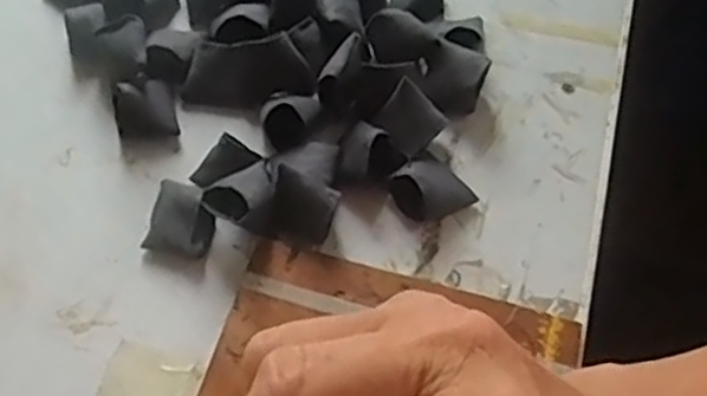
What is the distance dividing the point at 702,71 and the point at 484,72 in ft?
1.553

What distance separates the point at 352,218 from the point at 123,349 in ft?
0.466

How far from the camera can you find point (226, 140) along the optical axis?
0.451m

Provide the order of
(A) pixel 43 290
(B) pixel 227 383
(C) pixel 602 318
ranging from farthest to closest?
(C) pixel 602 318
(A) pixel 43 290
(B) pixel 227 383

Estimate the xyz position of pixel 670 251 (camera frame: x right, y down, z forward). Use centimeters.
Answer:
(42.3, 7.1, 105.9)

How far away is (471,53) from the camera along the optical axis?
0.472 metres

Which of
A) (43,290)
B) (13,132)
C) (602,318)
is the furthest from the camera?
(602,318)

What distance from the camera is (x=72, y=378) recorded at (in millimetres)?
410

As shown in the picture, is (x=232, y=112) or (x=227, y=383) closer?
(x=227, y=383)

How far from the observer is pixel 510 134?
0.473 meters

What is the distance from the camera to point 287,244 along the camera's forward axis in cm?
42.9

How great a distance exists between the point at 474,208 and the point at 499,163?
3.3cm

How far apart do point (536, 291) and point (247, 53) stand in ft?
0.717

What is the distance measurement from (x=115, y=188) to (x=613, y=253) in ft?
2.697

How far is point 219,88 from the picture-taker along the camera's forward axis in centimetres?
48.5

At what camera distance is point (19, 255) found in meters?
0.445

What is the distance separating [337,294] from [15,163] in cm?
21.3

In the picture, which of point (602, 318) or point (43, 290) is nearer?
point (43, 290)

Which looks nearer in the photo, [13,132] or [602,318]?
[13,132]

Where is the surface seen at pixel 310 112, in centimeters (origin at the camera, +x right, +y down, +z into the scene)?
(-2.5, -4.9, 45.9)

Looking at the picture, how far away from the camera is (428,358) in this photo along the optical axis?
6.70 inches

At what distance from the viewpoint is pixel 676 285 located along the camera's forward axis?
1.093m

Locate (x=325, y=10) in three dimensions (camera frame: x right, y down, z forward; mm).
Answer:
(-17, -113, 478)
